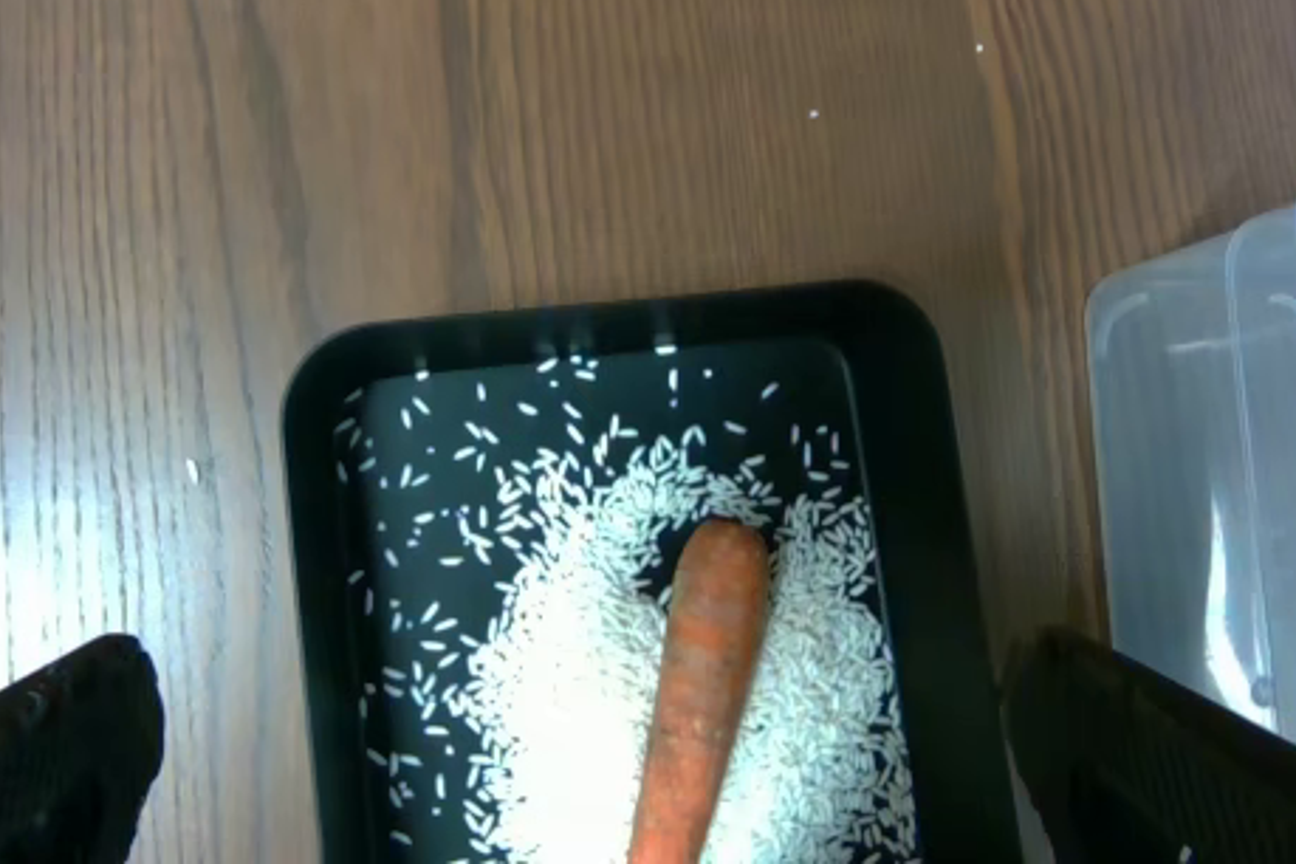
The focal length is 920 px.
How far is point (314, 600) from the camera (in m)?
0.249
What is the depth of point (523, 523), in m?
0.279
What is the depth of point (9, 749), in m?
0.075
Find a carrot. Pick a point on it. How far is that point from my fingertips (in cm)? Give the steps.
Where the fingertips would meet: pixel (568, 681), depth: about 9.5 cm
Carrot: pixel (724, 566), depth: about 26.5 cm
Ahead = object depth - fingertip depth = 26.5 - 9.5 = 17.0 cm
Right of the fingertips: about 4.3 cm
Down from the fingertips: about 2.6 cm
Distance = sqrt(ahead^2 + right^2 + down^2) = sqrt(17.0^2 + 4.3^2 + 2.6^2) = 17.7 cm
